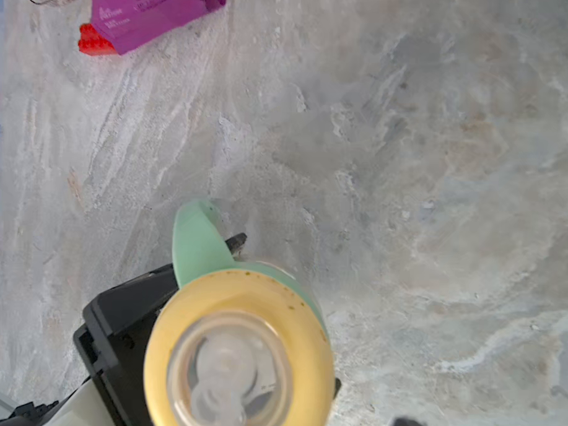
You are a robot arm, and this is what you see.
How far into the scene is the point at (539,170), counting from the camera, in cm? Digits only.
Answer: 30
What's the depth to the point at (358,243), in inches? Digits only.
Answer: 14
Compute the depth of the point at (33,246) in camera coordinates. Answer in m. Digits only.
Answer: 0.54
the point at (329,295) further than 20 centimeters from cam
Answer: yes
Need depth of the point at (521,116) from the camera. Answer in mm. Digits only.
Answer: 309
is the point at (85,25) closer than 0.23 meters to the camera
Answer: no
